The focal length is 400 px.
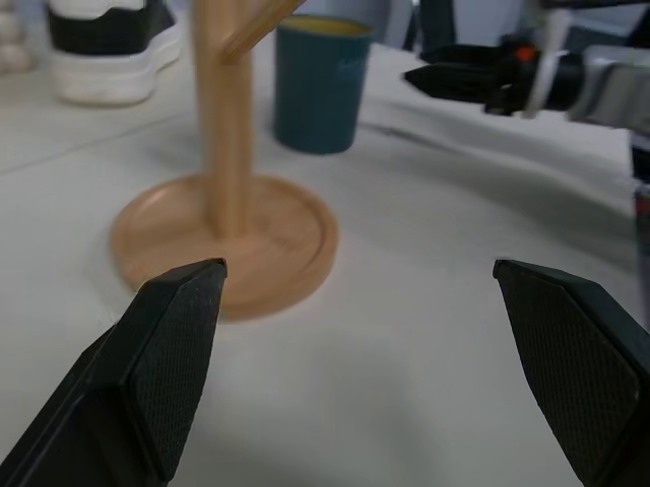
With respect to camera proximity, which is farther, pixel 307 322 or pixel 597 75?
pixel 597 75

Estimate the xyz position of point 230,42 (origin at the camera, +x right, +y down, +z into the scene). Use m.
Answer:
(-0.038, -0.081, 0.160)

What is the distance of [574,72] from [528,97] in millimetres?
36

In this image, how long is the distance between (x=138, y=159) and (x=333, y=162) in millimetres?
153

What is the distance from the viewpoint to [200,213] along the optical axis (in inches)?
9.50

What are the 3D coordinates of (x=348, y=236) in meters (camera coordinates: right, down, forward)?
(0.015, -0.005, 0.261)

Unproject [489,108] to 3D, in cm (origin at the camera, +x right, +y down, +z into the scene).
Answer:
(13.7, -11.5, 33.6)

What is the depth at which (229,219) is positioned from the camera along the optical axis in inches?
8.61

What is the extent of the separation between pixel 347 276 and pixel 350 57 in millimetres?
174

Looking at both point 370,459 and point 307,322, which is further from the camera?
point 307,322

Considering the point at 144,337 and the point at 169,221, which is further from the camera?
the point at 169,221

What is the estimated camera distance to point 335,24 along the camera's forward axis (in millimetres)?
335

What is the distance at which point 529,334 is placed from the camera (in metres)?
0.086

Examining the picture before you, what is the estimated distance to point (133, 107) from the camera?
1.258 ft

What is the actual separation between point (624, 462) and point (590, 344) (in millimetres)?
17

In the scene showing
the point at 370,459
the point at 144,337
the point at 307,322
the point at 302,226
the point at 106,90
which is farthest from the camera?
the point at 106,90

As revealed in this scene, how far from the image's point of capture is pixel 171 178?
0.291 metres

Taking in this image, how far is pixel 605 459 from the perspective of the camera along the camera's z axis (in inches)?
2.46

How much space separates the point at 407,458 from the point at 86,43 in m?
0.400

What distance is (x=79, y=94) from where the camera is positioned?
364mm

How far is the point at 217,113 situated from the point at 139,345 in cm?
14.4

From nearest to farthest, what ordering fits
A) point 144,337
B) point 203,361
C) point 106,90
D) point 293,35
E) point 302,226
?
point 144,337 < point 203,361 < point 302,226 < point 293,35 < point 106,90

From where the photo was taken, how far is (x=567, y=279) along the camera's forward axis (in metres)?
0.077
